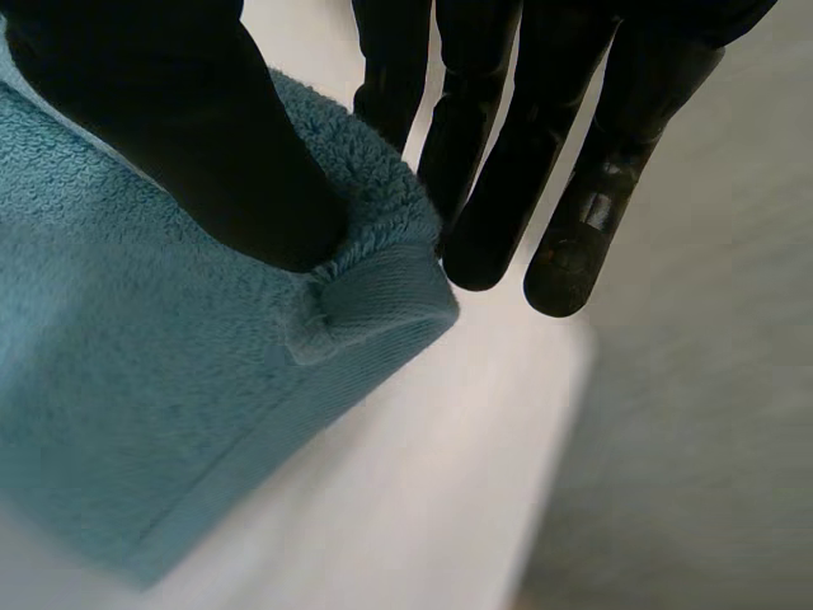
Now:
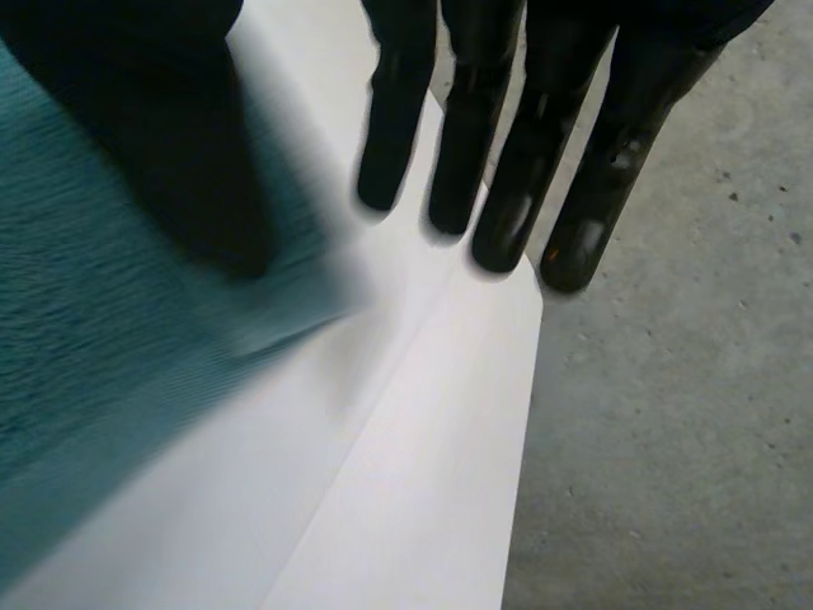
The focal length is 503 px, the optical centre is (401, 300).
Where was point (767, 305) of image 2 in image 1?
out of view
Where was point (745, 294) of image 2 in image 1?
out of view
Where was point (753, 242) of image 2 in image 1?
out of view
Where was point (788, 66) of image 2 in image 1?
out of view
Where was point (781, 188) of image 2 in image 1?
out of view
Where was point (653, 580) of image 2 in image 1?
out of view
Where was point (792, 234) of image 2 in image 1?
out of view
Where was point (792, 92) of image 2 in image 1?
out of view
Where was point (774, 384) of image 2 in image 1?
out of view
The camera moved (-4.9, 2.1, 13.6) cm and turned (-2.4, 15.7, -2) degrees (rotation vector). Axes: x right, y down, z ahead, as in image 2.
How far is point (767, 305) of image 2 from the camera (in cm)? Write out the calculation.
Match in image 1: out of view, so can't triangulate
Estimated depth: about 53.0 cm
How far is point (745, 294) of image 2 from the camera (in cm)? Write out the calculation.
Match in image 1: out of view, so can't triangulate
Estimated depth: about 53.2 cm
